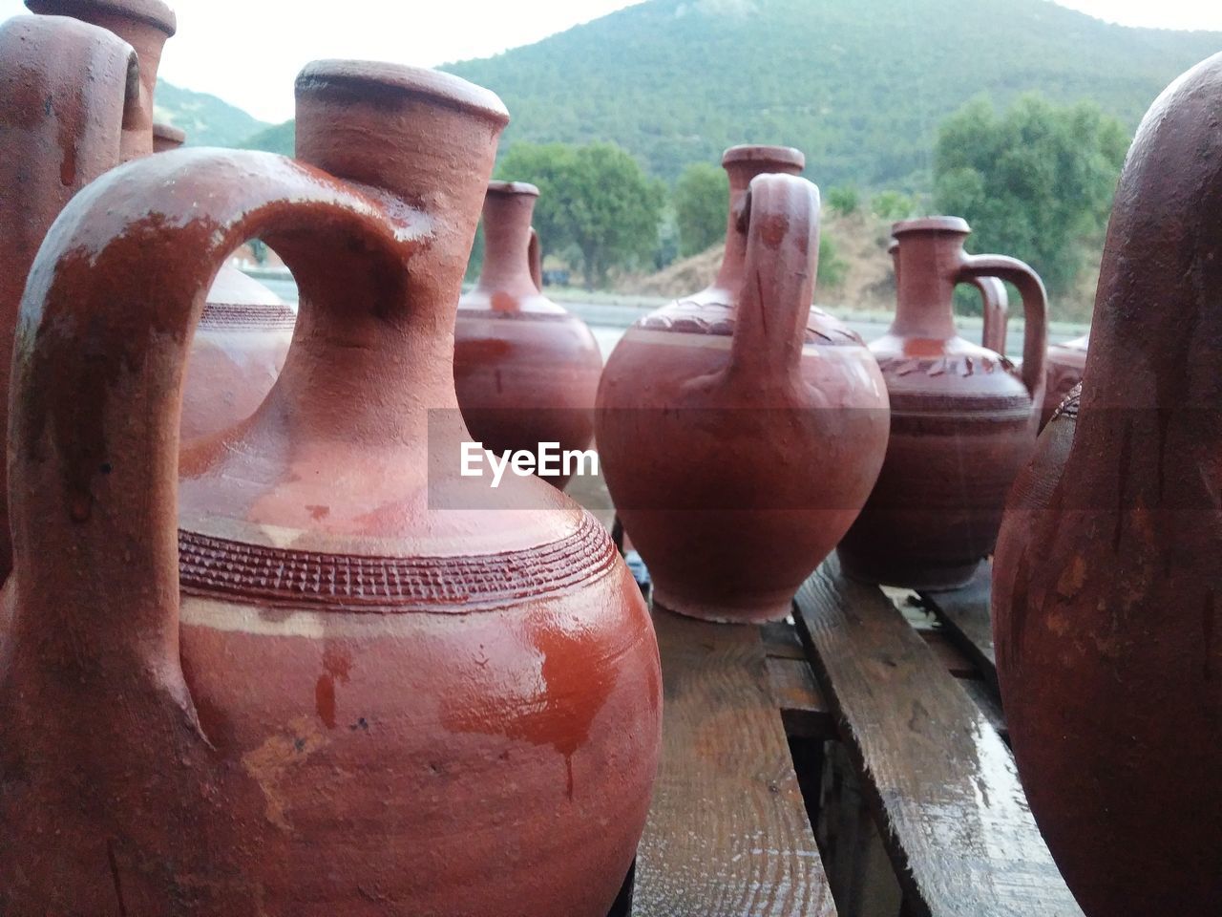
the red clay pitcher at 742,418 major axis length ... 29.3 cm
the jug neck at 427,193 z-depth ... 54.9 cm
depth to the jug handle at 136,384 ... 47.4 cm
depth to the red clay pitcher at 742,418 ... 88.4 cm
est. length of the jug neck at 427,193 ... 14.2 cm
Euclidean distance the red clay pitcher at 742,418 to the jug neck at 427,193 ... 37.4 cm
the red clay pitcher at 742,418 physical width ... 18.0 cm
